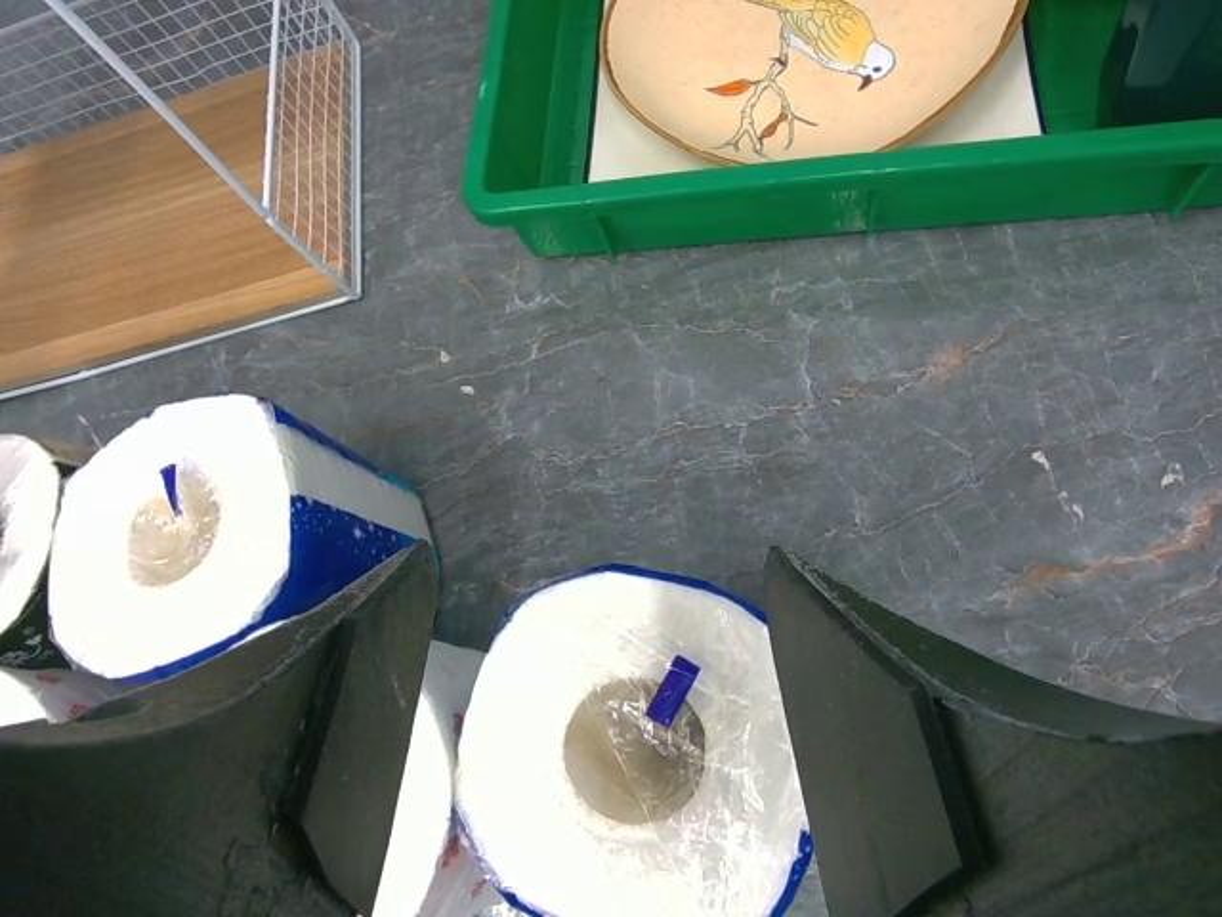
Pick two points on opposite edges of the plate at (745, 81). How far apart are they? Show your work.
Physical span ≈ 17.2 cm
Edges: (608, 82), (974, 82)
Span in pixels = 974 - 608 = 366 px
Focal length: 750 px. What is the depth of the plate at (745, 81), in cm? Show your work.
Depth = focal length × physical span / span in pixels = 750 × 17.2 / 366 = 35.2 cm
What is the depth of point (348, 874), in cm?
10.0
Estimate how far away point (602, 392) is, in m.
0.366
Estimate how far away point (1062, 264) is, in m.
0.331
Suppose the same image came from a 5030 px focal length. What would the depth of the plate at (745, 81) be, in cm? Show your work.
Depth = focal length × physical span / span in pixels = 5030 × 17.2 / 366 = 236.4 cm
